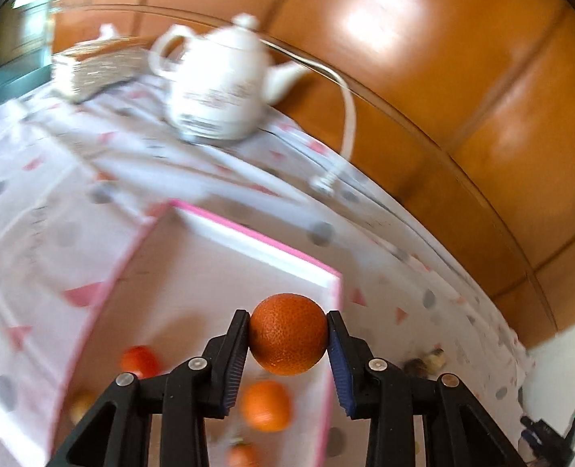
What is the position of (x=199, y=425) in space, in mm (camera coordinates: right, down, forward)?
(-23, 49, 47)

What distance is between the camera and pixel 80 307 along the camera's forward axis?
5.76 inches

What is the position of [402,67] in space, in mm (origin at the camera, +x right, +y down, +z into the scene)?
(180, -267, 297)

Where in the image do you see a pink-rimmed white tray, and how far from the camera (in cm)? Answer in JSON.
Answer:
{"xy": [255, 236], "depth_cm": 23.6}

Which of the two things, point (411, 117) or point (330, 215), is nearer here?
point (330, 215)

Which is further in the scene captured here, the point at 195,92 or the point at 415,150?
the point at 415,150

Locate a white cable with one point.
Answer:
(347, 124)

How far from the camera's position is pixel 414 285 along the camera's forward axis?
0.346 m

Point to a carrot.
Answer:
(246, 465)

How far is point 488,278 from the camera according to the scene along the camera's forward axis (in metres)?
0.430

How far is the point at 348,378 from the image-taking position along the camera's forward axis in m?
0.068

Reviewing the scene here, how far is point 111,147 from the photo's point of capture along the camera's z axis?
257mm

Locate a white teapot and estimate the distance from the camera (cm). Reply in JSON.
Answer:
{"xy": [218, 88], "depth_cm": 27.2}

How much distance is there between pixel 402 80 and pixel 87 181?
0.460 meters

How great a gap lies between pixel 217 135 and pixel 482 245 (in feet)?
1.773

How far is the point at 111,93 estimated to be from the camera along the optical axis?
32.6 centimetres

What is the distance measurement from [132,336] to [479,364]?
555 millimetres

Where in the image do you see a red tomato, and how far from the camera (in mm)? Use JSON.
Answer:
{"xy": [140, 362], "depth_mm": 130}

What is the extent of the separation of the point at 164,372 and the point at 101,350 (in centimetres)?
5.5

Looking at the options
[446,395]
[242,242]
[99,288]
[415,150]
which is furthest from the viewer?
[415,150]

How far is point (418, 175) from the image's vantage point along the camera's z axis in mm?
396

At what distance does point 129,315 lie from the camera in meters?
0.164

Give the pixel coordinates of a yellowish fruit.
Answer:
[82,404]
